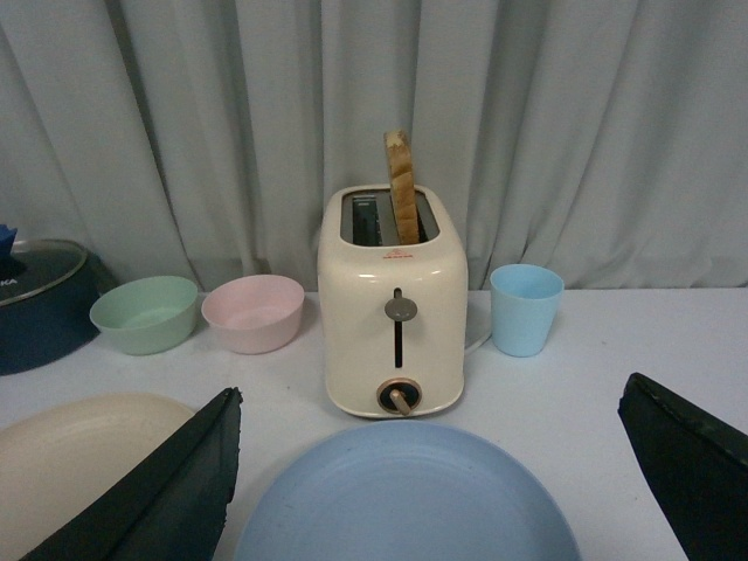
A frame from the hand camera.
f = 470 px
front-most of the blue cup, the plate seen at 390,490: The plate
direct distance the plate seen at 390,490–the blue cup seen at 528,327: 8 inches
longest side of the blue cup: 4 inches
